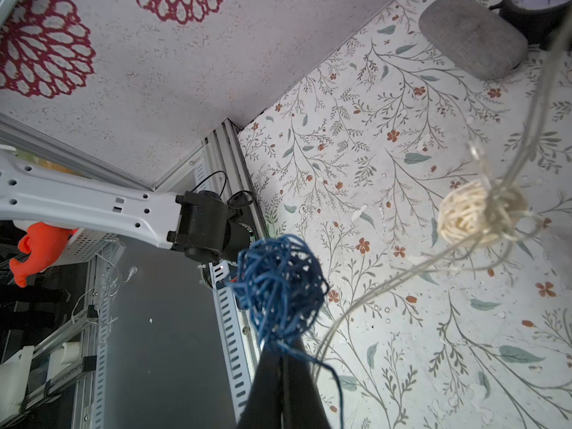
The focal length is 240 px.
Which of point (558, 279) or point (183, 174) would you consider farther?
point (183, 174)

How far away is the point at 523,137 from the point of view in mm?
291

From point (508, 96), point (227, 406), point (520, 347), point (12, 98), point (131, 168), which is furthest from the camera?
point (131, 168)

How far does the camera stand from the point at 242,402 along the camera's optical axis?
36.2cm

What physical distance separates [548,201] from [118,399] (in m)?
0.758

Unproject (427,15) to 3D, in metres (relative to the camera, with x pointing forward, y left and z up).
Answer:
(0.369, -0.217, 0.285)

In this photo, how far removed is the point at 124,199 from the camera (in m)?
0.279

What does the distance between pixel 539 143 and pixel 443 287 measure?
19.0 cm

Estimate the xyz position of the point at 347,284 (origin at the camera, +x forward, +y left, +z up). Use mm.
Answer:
(340, -85, -91)

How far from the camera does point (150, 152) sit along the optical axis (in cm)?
60.2

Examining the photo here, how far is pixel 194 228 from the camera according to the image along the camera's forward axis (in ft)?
1.061

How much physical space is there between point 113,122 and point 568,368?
0.761 m

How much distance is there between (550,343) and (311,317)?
279 mm

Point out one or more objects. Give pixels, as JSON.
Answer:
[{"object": "string lights", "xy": [475, 215]}, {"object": "blue ball", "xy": [278, 282]}]

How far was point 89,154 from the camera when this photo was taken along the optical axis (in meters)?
0.552

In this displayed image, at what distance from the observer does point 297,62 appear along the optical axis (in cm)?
55.1

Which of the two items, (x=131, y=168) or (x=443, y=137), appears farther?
(x=131, y=168)

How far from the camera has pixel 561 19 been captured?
0.284 m
